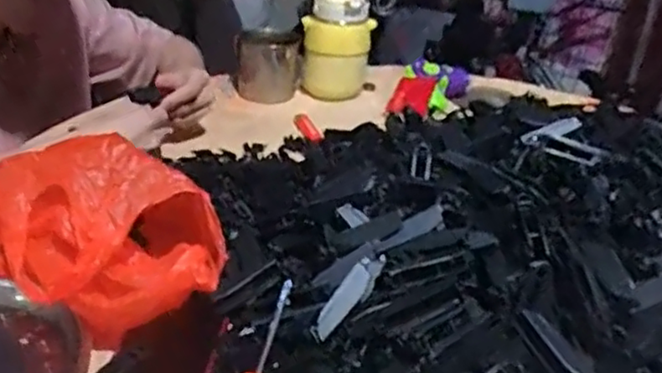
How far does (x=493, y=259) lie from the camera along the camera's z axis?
559mm

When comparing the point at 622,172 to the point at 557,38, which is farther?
the point at 557,38

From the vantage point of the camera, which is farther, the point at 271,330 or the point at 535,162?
the point at 535,162

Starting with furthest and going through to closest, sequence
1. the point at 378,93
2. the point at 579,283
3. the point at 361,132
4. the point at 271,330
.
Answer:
the point at 378,93 → the point at 361,132 → the point at 579,283 → the point at 271,330

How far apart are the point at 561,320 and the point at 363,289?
15.9 cm

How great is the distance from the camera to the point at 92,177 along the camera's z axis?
0.491m

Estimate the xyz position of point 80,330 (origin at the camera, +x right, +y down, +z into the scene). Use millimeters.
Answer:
(-194, 111, 475)

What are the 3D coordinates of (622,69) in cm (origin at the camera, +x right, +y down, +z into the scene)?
(108.2, -43.3, 263.9)

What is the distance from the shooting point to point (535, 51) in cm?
260.9

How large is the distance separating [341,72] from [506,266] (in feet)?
1.841

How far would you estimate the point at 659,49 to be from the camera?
265.5cm

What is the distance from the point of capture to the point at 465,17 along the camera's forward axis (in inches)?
98.49

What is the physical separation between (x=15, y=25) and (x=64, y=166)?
43.3 cm

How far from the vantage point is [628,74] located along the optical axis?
261.3 cm

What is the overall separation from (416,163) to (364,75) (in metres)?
0.396

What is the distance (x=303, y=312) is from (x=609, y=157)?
0.414m

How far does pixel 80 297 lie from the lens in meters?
0.452

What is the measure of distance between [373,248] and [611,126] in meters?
0.413

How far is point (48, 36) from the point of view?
86.6 centimetres

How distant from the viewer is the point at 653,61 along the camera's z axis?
8.725 feet

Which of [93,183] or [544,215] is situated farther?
[544,215]

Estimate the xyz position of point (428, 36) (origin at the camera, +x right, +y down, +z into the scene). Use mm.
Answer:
(349, -547, 2501)

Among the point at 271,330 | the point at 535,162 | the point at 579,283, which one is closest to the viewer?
the point at 271,330
